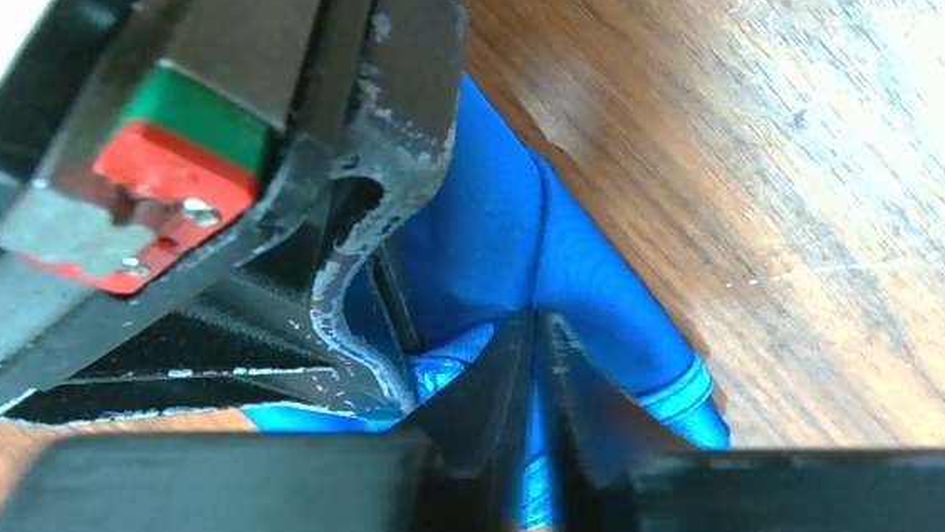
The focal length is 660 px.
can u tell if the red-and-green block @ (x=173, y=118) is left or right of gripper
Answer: left
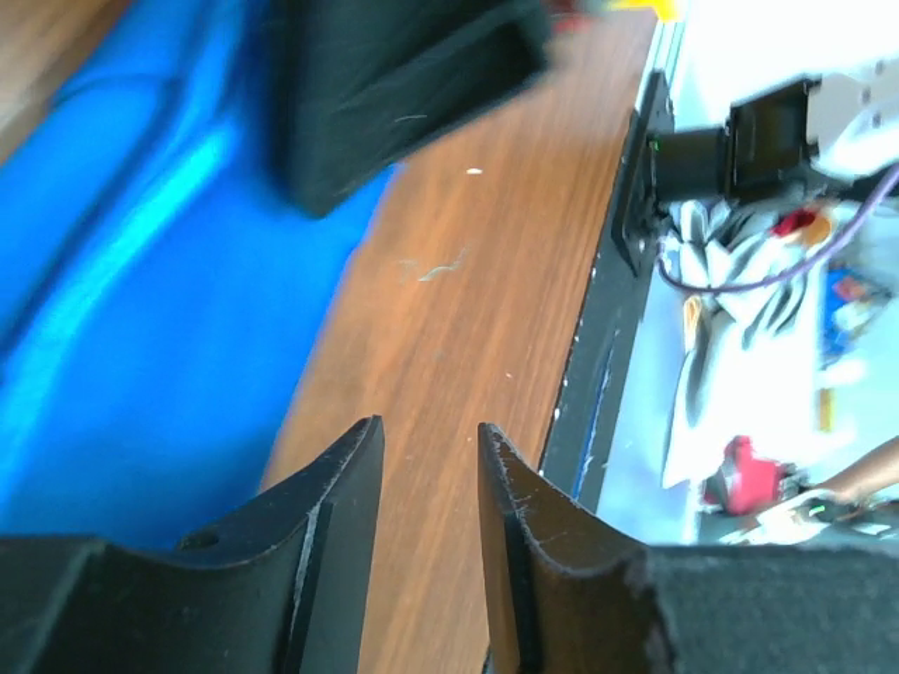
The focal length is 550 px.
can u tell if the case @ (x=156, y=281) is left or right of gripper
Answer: left
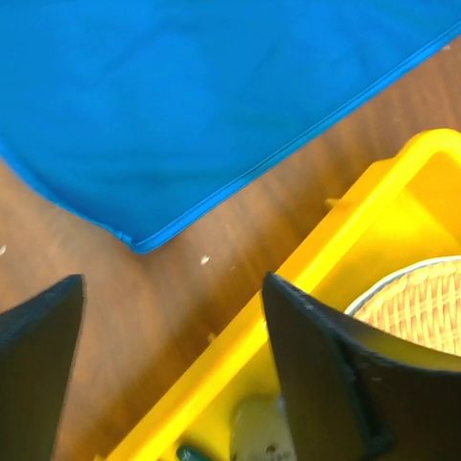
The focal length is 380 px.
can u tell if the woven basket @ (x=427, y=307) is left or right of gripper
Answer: right
